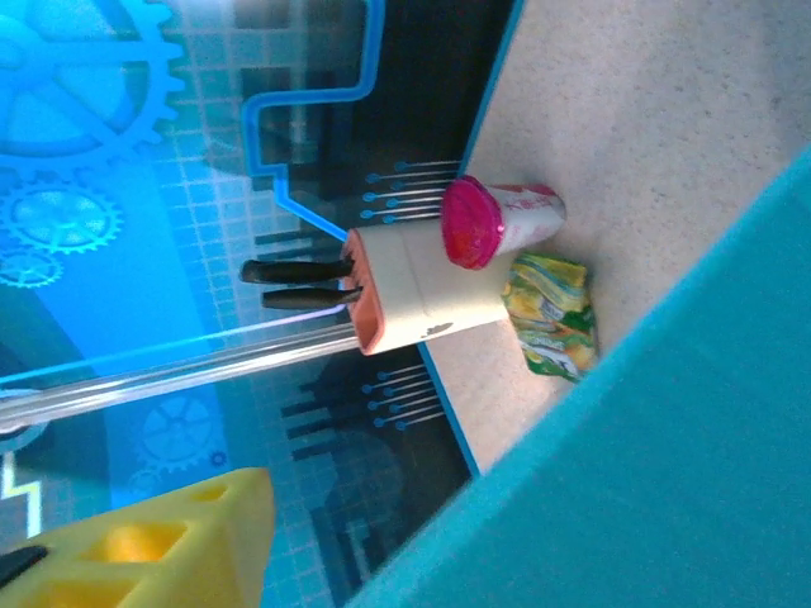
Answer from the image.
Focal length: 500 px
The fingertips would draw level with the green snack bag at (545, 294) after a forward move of 15.4 inches.
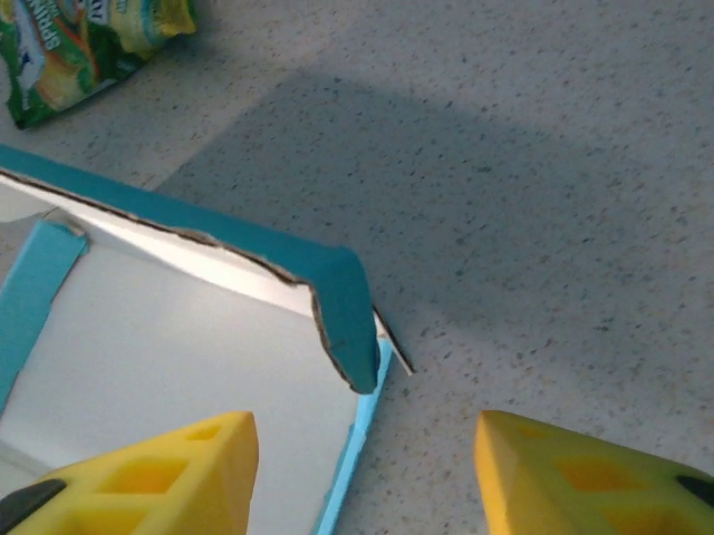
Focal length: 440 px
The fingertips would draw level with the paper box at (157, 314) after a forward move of 5.7 inches.
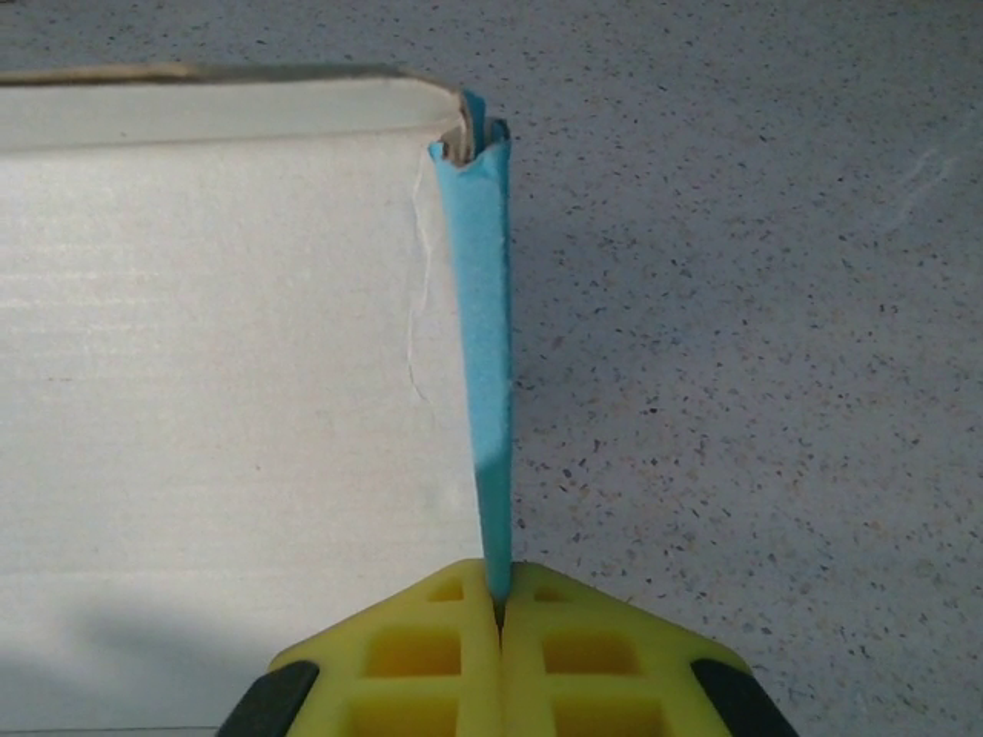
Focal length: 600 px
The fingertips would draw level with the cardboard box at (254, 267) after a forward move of 0.9 inches.
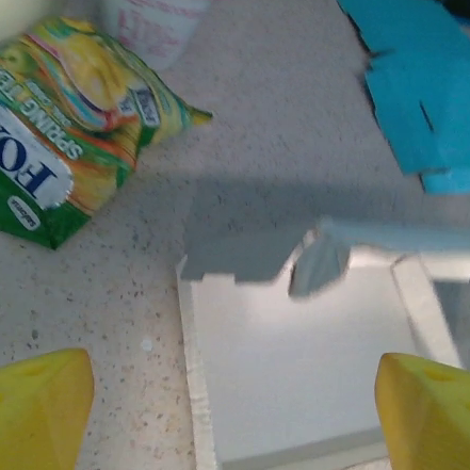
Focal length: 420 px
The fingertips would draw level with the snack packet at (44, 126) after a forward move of 7.3 inches.
